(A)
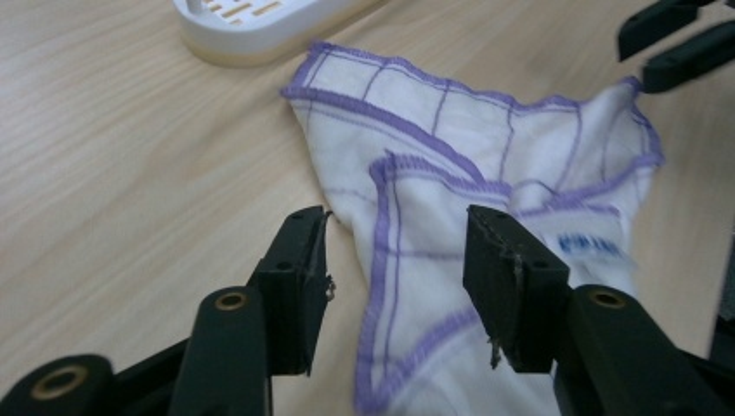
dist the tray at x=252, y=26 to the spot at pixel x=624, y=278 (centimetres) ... 23.3
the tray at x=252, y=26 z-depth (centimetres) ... 20.7
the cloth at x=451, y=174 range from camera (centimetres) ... 20.4
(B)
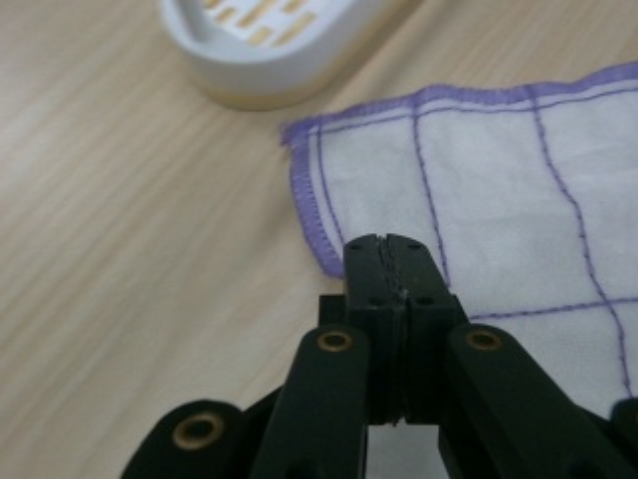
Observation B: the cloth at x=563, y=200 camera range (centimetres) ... 13.9
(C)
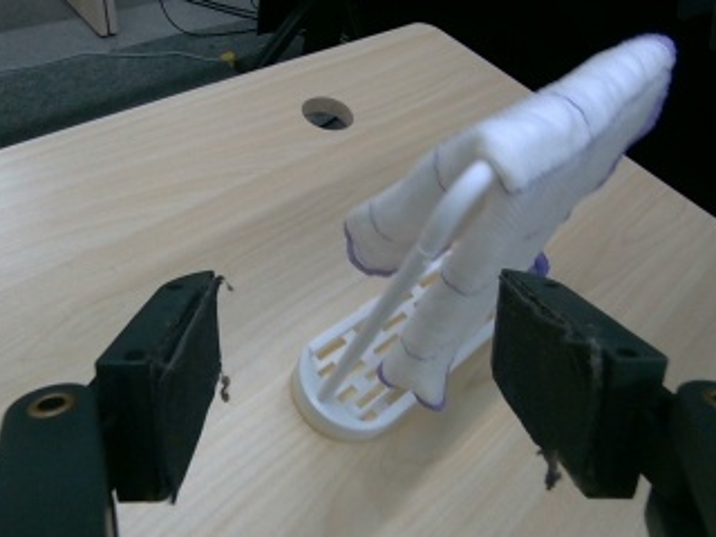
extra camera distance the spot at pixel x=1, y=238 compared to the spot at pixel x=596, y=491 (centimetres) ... 21.6
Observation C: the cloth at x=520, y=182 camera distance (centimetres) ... 14.4
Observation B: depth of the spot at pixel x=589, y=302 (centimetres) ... 12.7
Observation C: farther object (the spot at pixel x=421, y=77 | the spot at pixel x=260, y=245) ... spot at pixel x=421, y=77
